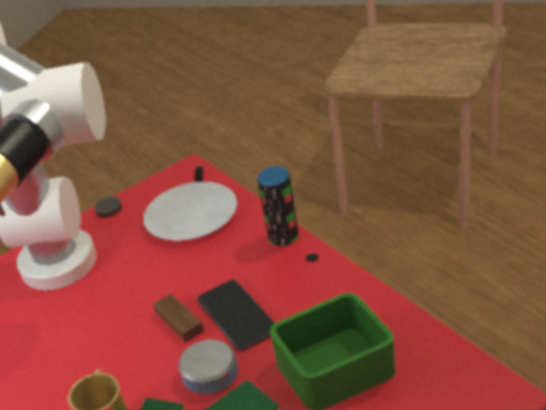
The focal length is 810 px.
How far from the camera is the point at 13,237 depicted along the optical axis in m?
1.351

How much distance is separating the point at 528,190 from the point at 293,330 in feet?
5.647

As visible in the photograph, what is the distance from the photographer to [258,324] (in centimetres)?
124.8

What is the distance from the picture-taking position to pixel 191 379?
44.90 inches

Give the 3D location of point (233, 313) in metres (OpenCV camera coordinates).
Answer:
(-0.061, 0.171, 1.276)

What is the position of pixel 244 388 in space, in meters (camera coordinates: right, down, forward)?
(-0.038, 0.257, 1.121)

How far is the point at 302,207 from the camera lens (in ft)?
9.205

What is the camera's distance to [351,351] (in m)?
1.184

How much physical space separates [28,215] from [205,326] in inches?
14.01

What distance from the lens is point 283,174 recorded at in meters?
1.342

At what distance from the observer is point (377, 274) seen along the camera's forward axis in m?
2.477

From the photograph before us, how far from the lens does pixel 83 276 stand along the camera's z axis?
1.416 metres

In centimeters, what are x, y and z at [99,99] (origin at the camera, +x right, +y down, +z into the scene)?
(-25.4, -15.4, 118.9)

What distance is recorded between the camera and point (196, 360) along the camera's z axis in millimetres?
1166
